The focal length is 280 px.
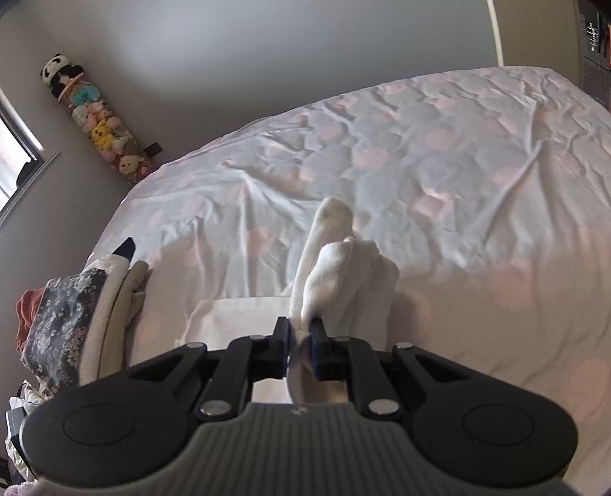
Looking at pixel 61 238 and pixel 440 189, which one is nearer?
pixel 440 189

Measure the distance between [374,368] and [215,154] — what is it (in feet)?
2.945

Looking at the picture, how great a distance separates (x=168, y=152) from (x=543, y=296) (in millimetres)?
2223

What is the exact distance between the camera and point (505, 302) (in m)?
0.271

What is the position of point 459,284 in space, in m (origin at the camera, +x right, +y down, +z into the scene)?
(0.194, 0.033, 0.313)

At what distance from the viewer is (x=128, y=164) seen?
1.714m

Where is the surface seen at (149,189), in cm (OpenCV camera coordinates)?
(-56.4, -25.3, 94.5)

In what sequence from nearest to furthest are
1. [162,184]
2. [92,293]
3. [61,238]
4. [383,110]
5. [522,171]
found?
[522,171], [92,293], [383,110], [162,184], [61,238]

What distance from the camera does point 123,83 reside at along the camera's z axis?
4.530 feet

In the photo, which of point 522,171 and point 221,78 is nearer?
point 522,171

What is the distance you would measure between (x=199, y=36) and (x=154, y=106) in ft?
1.934

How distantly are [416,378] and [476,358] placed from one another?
0.844 ft

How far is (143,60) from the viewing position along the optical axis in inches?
50.26

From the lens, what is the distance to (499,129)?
437 mm

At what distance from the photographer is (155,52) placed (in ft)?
4.089

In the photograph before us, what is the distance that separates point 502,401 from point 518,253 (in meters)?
0.340

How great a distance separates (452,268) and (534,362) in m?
0.162

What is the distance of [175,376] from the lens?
6.9 centimetres

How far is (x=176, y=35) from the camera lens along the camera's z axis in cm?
118.1

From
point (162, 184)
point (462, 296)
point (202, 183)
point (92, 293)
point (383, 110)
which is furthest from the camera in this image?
point (162, 184)

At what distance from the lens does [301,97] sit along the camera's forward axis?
4.901ft

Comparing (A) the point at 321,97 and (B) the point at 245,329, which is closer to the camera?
(B) the point at 245,329

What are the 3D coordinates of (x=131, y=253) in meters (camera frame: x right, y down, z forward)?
(-0.397, -0.010, 0.591)
